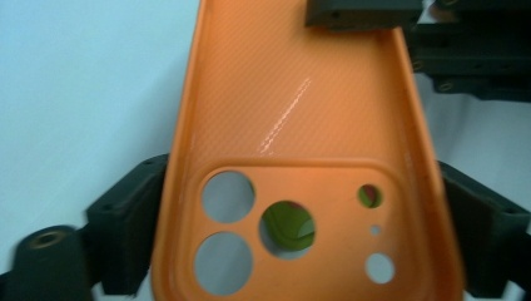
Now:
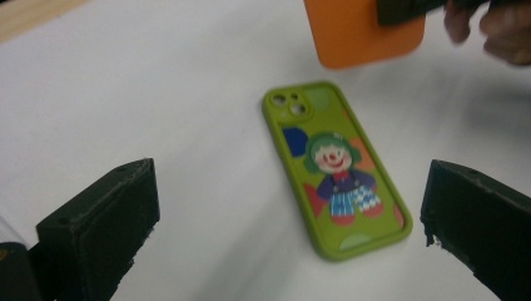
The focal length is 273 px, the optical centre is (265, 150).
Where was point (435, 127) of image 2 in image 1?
hidden
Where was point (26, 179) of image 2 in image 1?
out of view
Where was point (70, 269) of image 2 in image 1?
on the gripper
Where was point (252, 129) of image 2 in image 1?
hidden
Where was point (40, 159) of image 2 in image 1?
out of view
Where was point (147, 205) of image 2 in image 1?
on the gripper
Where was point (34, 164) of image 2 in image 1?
out of view
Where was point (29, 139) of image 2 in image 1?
out of view
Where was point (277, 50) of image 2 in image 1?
out of view
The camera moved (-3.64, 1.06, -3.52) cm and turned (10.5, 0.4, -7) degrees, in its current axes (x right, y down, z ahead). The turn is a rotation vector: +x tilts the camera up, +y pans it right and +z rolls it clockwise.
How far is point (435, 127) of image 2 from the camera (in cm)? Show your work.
In image 1: hidden, so can't triangulate
Estimated depth ≈ 25.9 cm
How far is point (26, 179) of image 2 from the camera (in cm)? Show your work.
In image 1: out of view, so can't triangulate
Estimated depth ≈ 19.6 cm
